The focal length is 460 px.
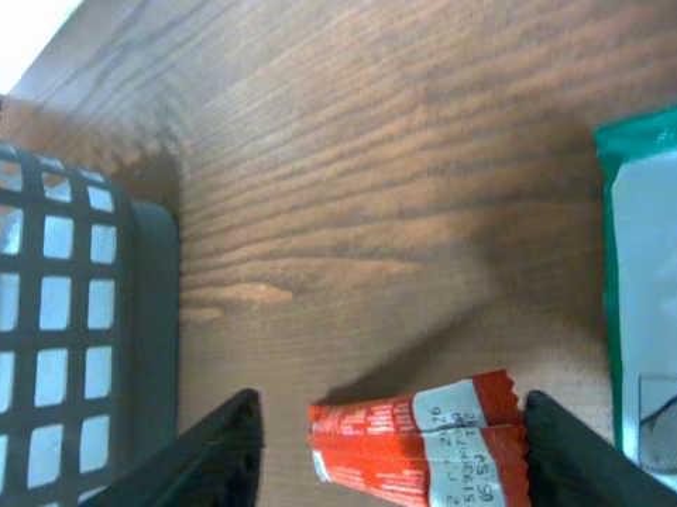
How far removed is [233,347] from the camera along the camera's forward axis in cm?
26.9

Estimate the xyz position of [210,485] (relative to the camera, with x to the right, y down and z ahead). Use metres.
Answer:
(-0.020, 0.038, 0.076)

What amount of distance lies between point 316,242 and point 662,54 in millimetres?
162

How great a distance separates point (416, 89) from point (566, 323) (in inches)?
4.69

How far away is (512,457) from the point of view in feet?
0.323

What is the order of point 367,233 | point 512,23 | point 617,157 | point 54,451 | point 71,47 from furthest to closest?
1. point 71,47
2. point 54,451
3. point 367,233
4. point 512,23
5. point 617,157

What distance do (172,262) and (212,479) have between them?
0.828 ft

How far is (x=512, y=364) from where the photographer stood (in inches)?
6.33

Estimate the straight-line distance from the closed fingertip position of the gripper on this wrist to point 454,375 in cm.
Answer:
9.0

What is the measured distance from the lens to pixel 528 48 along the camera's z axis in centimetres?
17.0

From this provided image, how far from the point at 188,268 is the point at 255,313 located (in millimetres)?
76

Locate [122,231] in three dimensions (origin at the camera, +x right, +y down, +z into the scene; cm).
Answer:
(-12.6, -1.3, 28.3)

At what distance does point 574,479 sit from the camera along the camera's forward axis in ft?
0.209

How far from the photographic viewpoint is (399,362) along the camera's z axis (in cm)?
19.4

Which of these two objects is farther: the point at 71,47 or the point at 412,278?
the point at 71,47

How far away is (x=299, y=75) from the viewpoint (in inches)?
10.12

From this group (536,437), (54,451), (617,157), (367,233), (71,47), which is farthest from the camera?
(71,47)

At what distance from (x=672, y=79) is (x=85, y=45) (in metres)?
0.515

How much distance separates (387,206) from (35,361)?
0.605 ft

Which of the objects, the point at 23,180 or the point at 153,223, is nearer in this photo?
the point at 23,180

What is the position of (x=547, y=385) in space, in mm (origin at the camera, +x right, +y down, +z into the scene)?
(73, 46, 152)

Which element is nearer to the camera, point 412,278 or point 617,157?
point 617,157

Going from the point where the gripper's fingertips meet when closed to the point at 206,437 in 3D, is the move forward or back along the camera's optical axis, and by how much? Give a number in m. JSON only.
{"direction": "back", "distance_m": 0.019}

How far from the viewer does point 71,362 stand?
24.6 centimetres

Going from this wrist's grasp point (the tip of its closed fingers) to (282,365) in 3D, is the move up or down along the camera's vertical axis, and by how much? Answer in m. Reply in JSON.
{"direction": "down", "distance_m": 0.024}

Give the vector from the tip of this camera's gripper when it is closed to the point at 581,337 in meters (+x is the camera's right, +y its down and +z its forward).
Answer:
(0.073, -0.006, 0.052)

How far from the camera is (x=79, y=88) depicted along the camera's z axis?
47.3cm
